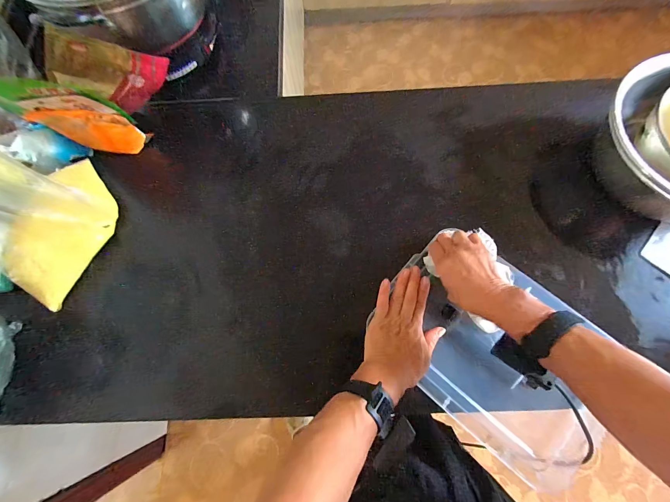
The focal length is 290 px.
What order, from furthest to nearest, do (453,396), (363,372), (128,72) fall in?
(128,72), (453,396), (363,372)

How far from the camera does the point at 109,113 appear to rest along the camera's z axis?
0.481 m

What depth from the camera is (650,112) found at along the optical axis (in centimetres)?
45.8

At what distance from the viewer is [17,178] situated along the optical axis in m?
0.396

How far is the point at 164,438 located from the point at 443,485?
114.8cm

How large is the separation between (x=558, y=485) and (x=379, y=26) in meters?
1.881

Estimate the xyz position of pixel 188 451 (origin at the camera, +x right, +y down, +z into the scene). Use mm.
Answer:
(-560, 766, 1116)

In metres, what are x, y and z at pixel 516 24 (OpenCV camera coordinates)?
(0.919, -1.151, 1.482)

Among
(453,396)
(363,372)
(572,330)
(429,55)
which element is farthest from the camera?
(429,55)

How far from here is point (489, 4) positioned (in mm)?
1454

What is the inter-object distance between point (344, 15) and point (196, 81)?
129.5 cm

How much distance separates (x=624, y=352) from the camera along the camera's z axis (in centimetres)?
27.2

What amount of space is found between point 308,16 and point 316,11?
0.045 m

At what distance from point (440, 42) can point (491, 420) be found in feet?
5.265

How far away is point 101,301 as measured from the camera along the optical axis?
563mm

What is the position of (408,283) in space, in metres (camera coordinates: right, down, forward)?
(0.116, 0.052, 0.460)

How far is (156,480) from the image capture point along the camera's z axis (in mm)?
1078

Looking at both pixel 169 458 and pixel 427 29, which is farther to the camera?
pixel 427 29

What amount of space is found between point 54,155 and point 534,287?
862 millimetres

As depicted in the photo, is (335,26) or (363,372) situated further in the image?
(335,26)

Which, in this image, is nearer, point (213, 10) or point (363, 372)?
point (363, 372)

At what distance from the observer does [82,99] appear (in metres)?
0.456

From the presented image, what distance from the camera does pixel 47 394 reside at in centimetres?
48.8
